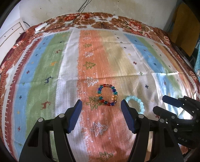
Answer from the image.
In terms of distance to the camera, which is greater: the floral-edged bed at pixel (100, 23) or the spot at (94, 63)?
The floral-edged bed at pixel (100, 23).
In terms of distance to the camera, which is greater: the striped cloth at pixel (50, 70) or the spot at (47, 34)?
The spot at (47, 34).
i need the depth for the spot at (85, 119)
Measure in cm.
16.8 centimeters.
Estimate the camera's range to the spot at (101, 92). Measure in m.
0.215 meters.
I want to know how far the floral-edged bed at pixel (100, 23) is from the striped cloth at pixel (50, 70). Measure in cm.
57.5 centimeters.
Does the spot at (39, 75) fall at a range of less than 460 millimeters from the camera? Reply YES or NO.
YES.
